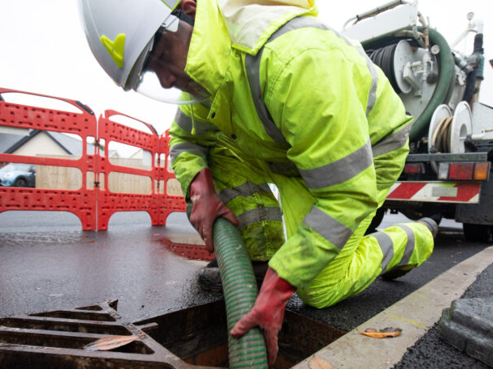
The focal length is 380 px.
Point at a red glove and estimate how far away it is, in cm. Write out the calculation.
Position in the image: (267, 312)
Opposite edges: (269, 364), (278, 274)
Size in the image = √((278 - 269)² + (364 - 274)²) = 90 px
Real size ≈ 20.4 cm
Depth = focal length · real size / size in the image = 380 · 20.4 / 90 = 86.1 cm
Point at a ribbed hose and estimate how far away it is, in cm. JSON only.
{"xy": [238, 307], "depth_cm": 89.0}
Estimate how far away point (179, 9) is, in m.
0.861
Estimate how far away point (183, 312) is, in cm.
109.2
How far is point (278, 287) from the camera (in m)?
0.855
